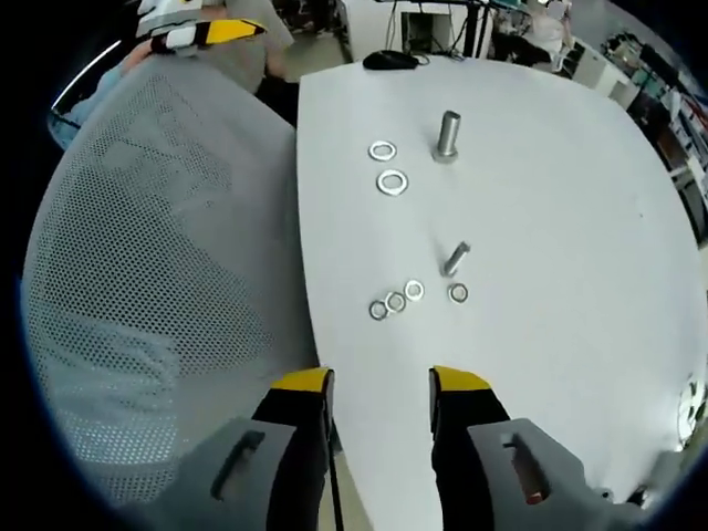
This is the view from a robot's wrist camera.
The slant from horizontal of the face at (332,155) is 0°.
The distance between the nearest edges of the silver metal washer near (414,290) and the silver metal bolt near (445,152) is 15 centimeters.
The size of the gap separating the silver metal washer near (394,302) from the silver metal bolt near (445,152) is 16 centimeters.
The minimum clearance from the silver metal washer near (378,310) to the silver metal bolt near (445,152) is 18 centimeters.
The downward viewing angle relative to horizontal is 70°.
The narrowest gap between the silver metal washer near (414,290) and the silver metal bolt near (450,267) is 2 centimeters.
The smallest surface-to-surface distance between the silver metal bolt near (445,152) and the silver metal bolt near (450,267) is 13 centimeters.
